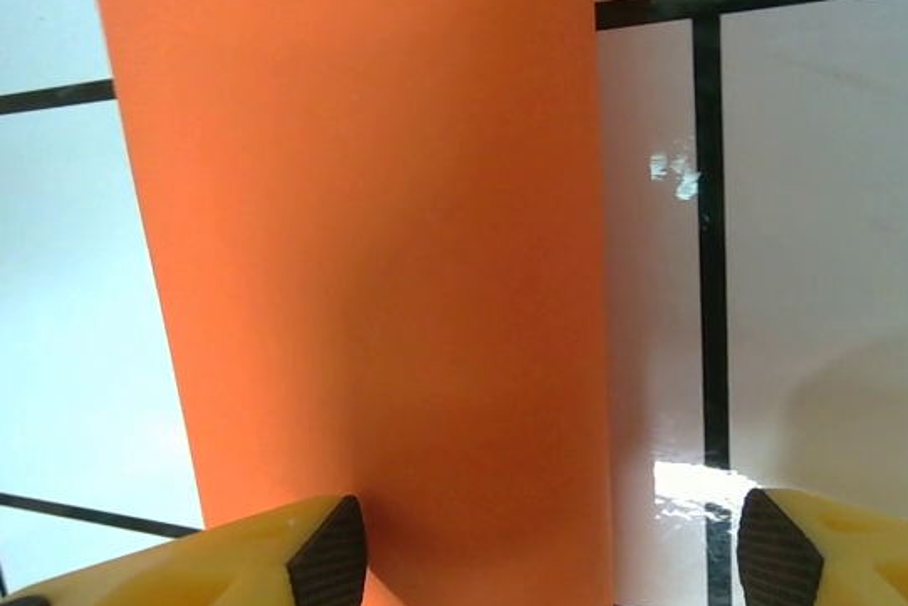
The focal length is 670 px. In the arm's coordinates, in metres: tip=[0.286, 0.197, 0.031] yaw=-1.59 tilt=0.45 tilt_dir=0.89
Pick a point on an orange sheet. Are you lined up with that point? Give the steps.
Orange sheet: at (356, 69)
Going straight down, the gripper lands at: (571, 497)
Offset right in the picture ~ -0.028 m
Offset up in the picture ~ 0.063 m
Picture right, in the arm's axes = (cos(yaw), sin(yaw)) = (cos(-1.59), sin(-1.59)) = (-0.019, -1.000)
Picture up, in the arm's axes = (-sin(yaw), cos(yaw)) = (1.000, -0.019)
Move = offset right * picture right + offset up * picture up = -0.028 * (-0.019, -1.000) + 0.063 * (1.000, -0.019) = (0.064, 0.027) m
Goal = tip + move = (0.286, 0.197) + (0.064, 0.027) = (0.350, 0.224) m
Distance to move = sqrt(0.064**2 + 0.027**2) = 0.069 m
Lined up (within 0.02 m)? 0.069 >= 0.02, so no
